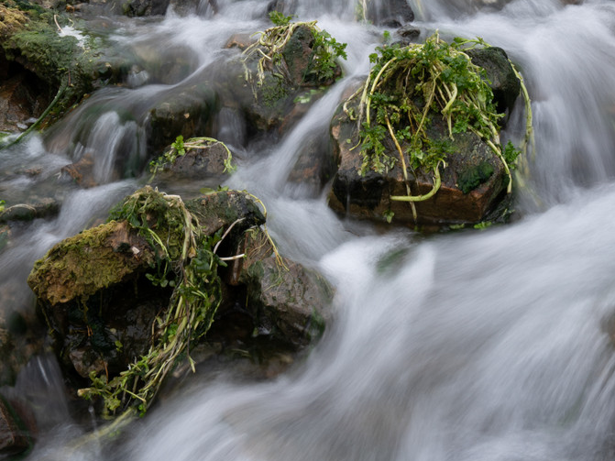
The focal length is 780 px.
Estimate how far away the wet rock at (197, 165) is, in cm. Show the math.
Opposite edges: (150, 164), (231, 156)
Actual span: about 39.2 cm
Span in pixels = sqrt((231 - 150)^2 + (164 - 156)^2) = 81 px
Depth = focal length * actual span / span in pixels = 780 * 39.2 / 81 = 377.5 cm
